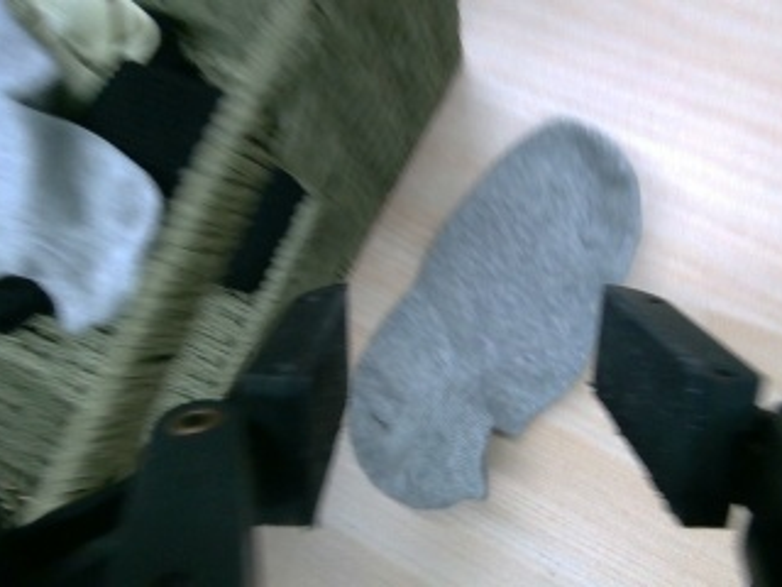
* **the grey sock real width:** 7.3cm
* **the grey sock length:** 15.8cm
